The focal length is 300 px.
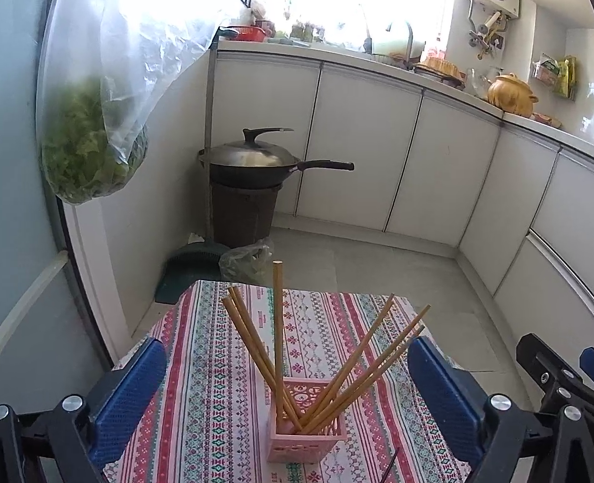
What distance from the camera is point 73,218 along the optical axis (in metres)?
0.28

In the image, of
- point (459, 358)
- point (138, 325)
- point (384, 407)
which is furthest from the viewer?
point (459, 358)

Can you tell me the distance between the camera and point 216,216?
1.02 m

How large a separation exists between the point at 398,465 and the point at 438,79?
4.547 ft

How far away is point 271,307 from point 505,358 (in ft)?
2.94

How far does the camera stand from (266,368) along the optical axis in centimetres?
27.3

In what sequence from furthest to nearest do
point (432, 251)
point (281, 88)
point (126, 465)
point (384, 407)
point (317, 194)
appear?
point (432, 251) > point (317, 194) > point (281, 88) > point (384, 407) > point (126, 465)

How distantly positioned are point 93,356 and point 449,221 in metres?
1.38

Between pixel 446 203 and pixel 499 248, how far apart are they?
321mm

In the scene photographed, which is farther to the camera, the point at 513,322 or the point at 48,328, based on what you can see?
the point at 513,322

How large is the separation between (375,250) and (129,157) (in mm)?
1228

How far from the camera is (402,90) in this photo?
3.230 ft

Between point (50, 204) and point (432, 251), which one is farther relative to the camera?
point (432, 251)

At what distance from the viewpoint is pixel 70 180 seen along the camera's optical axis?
0.548ft

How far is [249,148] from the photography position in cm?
90.3

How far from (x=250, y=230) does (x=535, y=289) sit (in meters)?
1.01

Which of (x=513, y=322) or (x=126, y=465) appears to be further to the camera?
(x=513, y=322)

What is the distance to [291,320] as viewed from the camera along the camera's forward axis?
0.51m

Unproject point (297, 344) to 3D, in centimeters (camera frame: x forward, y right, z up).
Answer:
(46.3, 0.2, -16.6)

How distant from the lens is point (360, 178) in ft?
3.87

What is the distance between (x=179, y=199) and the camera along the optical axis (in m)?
0.94

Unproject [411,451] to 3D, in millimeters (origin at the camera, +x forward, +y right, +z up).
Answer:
(317, 163, -289)

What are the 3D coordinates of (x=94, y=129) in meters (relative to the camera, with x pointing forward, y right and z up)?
(0.162, -0.140, 0.080)
